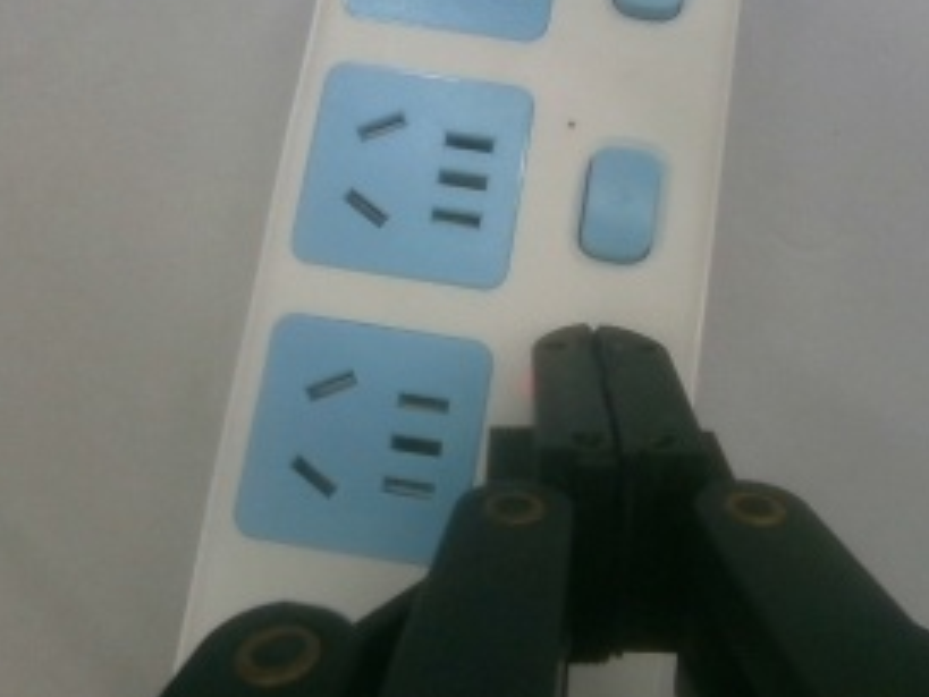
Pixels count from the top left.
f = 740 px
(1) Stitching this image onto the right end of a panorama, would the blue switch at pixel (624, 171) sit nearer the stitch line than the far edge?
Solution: No.
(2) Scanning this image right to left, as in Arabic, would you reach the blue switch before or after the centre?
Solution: Before.
